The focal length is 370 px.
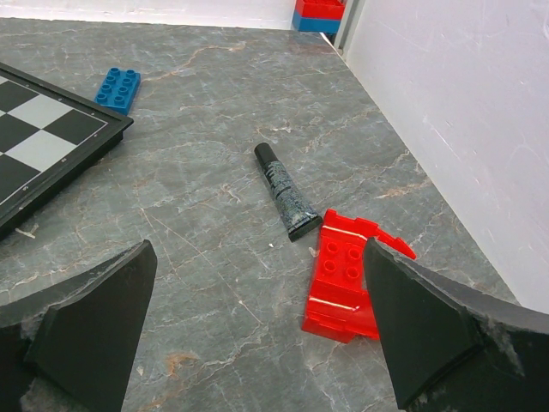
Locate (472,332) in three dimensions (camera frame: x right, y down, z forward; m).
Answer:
(0.039, 0.025, 0.074)

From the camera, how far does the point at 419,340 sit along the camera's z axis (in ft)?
0.325

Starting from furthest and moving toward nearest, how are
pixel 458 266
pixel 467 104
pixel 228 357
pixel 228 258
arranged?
1. pixel 467 104
2. pixel 458 266
3. pixel 228 258
4. pixel 228 357

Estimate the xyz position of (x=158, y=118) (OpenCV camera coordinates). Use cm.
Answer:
(-11.3, -8.5, 35.5)

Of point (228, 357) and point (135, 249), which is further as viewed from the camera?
point (228, 357)

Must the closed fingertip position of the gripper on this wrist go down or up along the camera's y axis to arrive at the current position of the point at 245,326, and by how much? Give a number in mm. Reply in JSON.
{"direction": "down", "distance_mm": 60}

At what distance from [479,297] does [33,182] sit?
10.89 inches

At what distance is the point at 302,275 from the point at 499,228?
0.214m

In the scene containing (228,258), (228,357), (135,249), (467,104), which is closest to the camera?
(135,249)

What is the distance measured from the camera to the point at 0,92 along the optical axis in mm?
309

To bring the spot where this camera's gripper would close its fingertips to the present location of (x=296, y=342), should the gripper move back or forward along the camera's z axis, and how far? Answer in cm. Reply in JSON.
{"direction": "forward", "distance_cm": 8.7}

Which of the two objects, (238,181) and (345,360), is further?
(238,181)

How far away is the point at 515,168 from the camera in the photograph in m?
0.338

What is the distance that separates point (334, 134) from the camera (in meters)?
0.389

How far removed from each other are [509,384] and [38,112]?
0.352m

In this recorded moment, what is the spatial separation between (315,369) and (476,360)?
0.557 feet

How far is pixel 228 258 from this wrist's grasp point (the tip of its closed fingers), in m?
0.122

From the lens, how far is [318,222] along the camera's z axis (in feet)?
0.957

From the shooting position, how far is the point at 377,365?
9.29 inches

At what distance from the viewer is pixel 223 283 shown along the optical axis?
25.3cm

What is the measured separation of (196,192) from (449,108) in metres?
0.287

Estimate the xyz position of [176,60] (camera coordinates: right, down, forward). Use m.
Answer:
(-0.115, -0.170, 0.430)

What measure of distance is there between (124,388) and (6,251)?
18.3cm

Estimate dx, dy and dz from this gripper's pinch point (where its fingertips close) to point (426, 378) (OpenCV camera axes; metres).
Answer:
(0.045, 0.026, -0.055)

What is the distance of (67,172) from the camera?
0.265 m

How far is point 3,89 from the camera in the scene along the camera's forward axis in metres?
0.312

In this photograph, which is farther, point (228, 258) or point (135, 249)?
point (228, 258)
